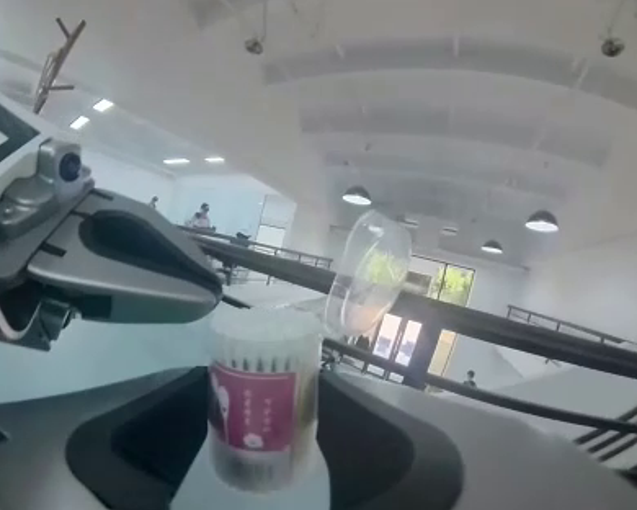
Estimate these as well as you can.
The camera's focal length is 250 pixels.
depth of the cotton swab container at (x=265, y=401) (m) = 0.08
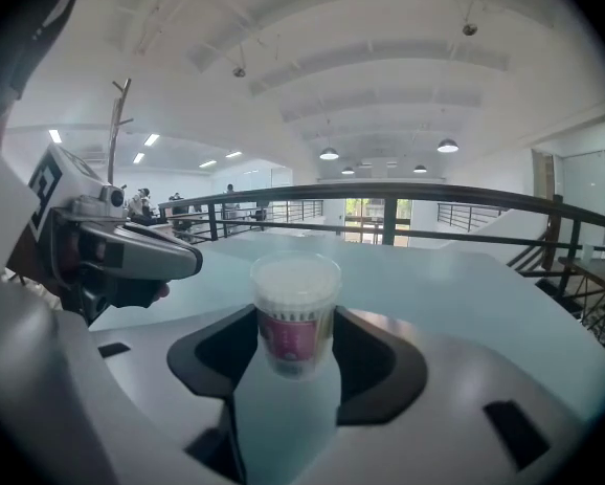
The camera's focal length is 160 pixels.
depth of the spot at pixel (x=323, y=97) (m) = 3.25
